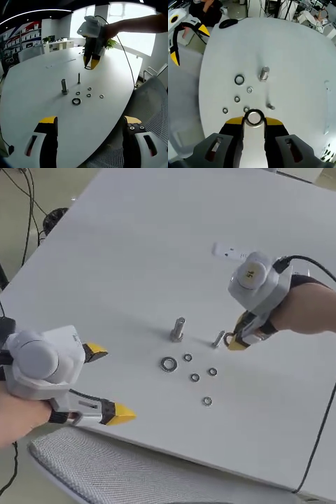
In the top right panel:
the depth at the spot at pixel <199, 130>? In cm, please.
20.2
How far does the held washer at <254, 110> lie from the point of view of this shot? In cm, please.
12.3
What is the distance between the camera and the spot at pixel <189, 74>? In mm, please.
227
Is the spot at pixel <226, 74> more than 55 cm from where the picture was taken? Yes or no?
No.
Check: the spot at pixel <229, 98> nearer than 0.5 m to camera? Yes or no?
Yes.
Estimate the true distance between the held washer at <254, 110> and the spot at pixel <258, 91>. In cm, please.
11.6
